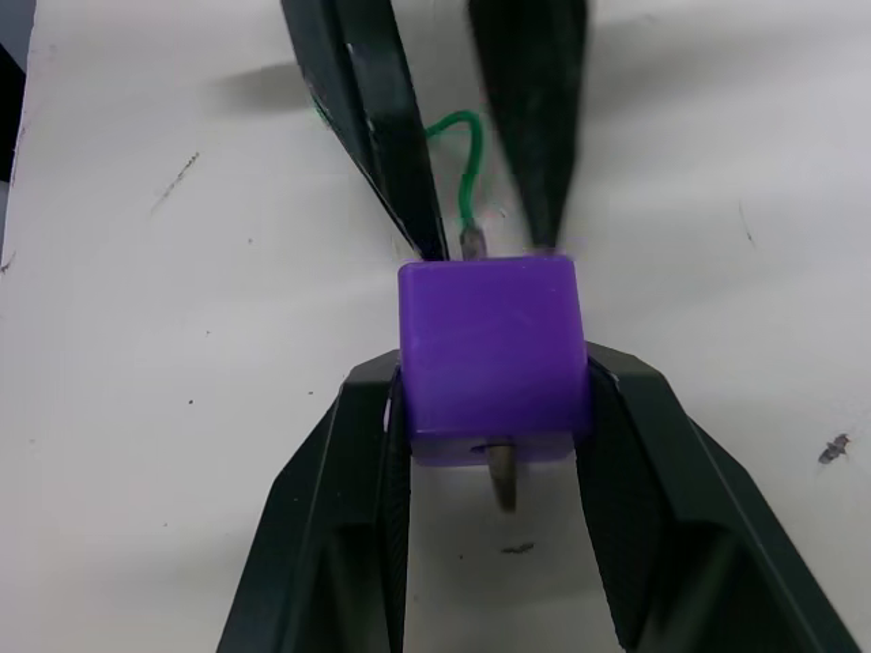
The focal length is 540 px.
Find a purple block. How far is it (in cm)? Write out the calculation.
Pixel: (491, 336)
Endpoints: (400, 365), (585, 356)
Size in the image = sqrt((585 - 400)^2 + (365 - 356)^2) = 185 px
True size: about 2.8 cm
Distance = focal length * true size / size in the image = 540 * 2.8 / 185 = 8.2 cm
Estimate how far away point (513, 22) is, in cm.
8.6
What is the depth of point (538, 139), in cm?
9.0
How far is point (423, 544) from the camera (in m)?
0.093
